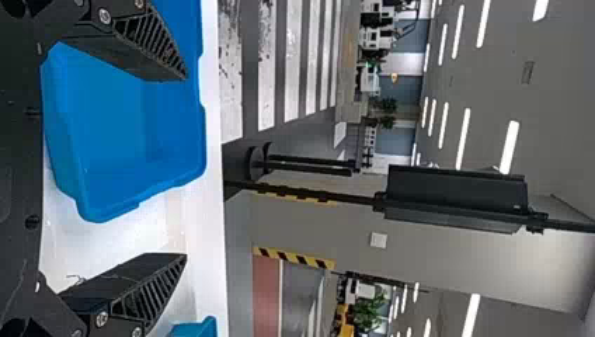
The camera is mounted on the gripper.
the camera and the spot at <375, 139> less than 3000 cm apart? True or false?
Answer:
true
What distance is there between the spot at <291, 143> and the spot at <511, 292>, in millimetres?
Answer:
~2634 mm
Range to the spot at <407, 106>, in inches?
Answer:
497.2 in, roughly.
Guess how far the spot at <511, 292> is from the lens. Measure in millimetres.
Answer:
I'd say 2360 mm.
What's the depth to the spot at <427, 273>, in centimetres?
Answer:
Approximately 251.5 cm.
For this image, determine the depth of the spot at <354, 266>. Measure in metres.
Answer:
About 2.682 m.
